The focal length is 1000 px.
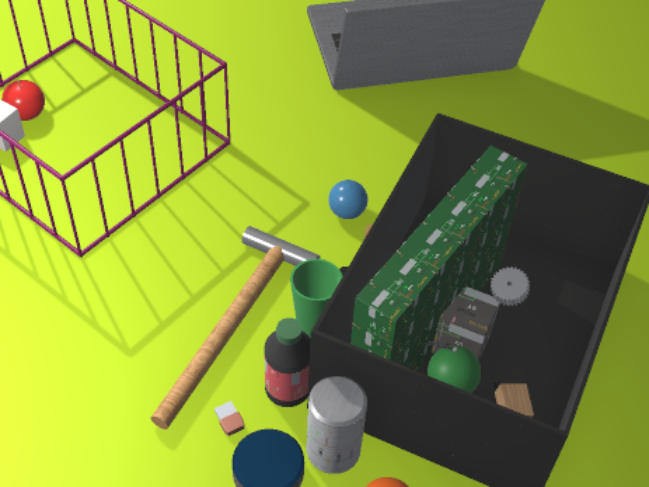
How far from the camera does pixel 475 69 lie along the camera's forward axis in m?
1.660

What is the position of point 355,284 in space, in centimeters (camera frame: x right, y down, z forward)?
(3.8, 5.0, 123.6)

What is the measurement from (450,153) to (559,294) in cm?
24.6

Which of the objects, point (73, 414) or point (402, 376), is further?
point (73, 414)

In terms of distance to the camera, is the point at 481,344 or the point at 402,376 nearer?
the point at 402,376

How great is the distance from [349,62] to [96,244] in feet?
1.592

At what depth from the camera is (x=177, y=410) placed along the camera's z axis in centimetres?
122.9

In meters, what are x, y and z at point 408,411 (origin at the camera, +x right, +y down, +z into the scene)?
(0.097, 0.194, 1.158)

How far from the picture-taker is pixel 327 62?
5.438ft

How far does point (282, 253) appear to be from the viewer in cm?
138.6

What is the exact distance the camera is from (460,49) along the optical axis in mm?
1598

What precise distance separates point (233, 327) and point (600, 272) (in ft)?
1.713

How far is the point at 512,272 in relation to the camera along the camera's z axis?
127.4 cm

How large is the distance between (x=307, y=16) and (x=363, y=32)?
10.80 inches

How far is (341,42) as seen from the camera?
4.975 feet

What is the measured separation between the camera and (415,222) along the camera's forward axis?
57.32 inches
